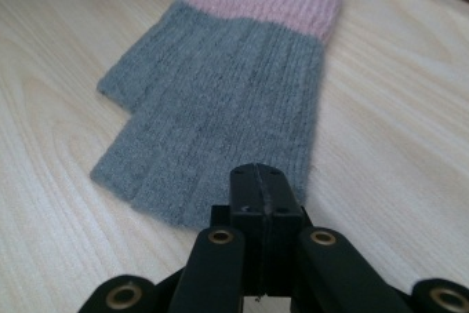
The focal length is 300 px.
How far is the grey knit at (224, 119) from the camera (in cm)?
14.9
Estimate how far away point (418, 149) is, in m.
0.132
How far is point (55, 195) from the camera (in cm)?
13.9
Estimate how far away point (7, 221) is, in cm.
13.7
